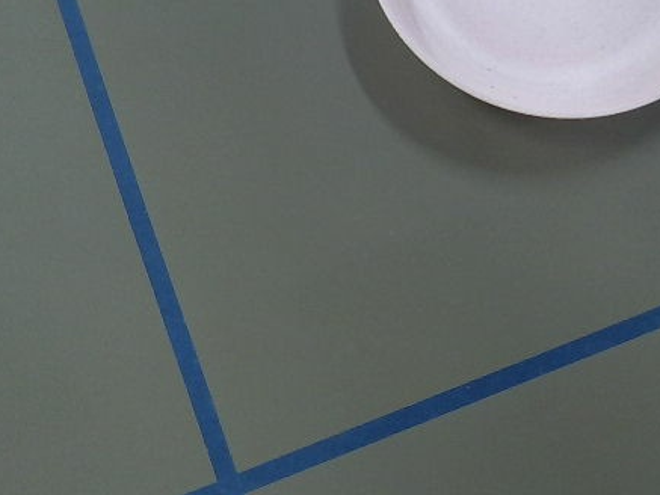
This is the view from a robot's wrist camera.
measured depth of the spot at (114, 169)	36.5 cm
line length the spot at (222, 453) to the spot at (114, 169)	15.4 cm
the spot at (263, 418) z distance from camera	34.6 cm
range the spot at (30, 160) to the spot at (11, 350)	9.7 cm
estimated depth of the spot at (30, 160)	36.8 cm
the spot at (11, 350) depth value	35.5 cm
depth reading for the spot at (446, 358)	34.7 cm
